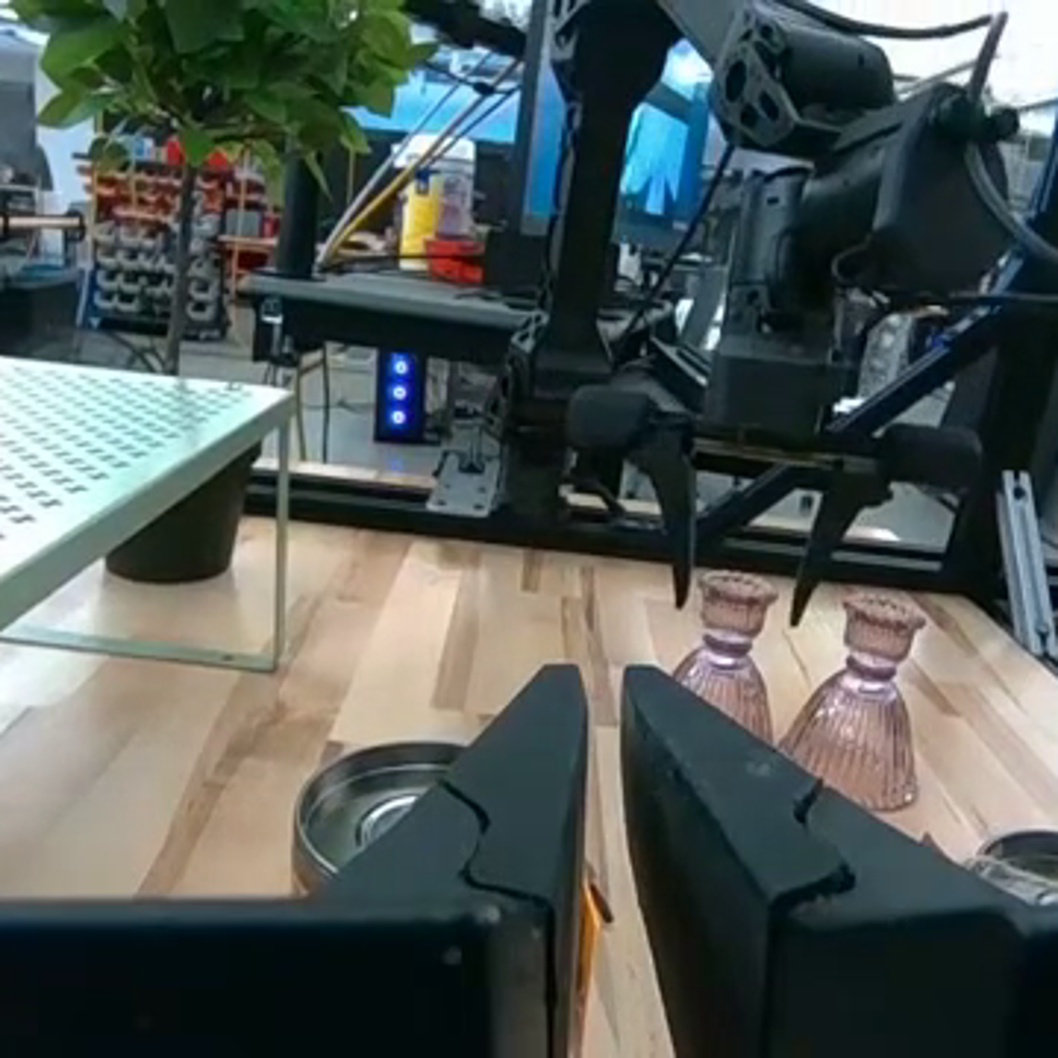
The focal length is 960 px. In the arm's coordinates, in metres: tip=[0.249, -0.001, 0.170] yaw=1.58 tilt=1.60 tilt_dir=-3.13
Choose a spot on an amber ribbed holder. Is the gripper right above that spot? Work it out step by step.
Amber ribbed holder: at (850, 736)
Spot straight below the gripper: below the picture
Offset right in the picture ≈ 0.160 m
Offset up in the picture ≈ 0.288 m
Picture right, in the arm's axes = (cos(yaw), sin(yaw)) = (cos(1.58), sin(1.58)) = (-0.009, 1.000)
Picture up, in the arm's axes = (-sin(yaw), cos(yaw)) = (-1.000, -0.009)
Move = offset right × picture right + offset up × picture up = 0.160 × (-0.009, 1.000) + 0.288 × (-1.000, -0.009) = (-0.289, 0.157) m
New position = tip + move = (0.249, -0.001) + (-0.289, 0.157) = (-0.040, 0.156) m
Distance to move = √((-0.289)² + 0.157²) = 0.329 m
Lined up (within 0.02 m)? 0.329 ≥ 0.02, so no
